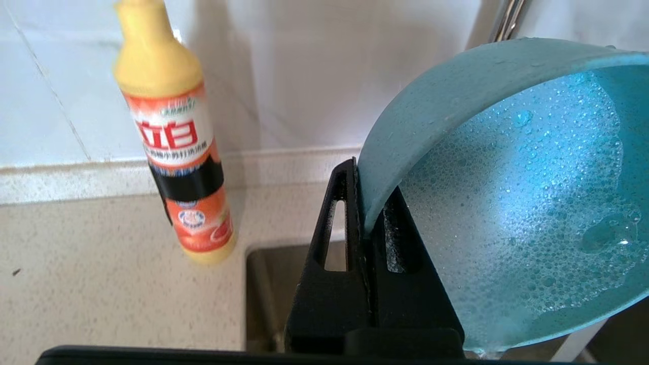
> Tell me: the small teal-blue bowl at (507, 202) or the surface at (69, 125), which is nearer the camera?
The small teal-blue bowl at (507, 202)
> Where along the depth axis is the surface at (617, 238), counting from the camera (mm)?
158mm
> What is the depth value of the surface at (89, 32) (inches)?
13.7in
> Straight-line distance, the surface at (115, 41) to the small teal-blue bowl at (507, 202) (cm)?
40.9cm
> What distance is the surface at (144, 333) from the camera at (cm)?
29.6cm
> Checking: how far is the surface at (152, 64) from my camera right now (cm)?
23.5cm
